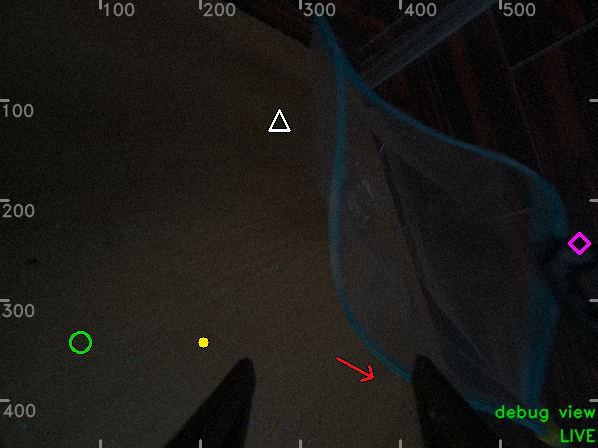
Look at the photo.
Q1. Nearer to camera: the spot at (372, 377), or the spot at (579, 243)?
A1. It looks like the spot at (579, 243) is nearer.

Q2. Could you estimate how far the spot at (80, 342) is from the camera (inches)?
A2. The depth is 6.5 in.

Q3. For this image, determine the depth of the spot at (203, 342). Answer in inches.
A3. The spot at (203, 342) sits about 8.3 in away.

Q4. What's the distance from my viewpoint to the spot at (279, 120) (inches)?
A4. That's 13.3 in.

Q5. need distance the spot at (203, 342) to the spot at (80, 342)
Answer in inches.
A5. Close to 2.9 in.

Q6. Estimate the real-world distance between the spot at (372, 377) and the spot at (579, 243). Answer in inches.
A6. I'd say 12.4 in.

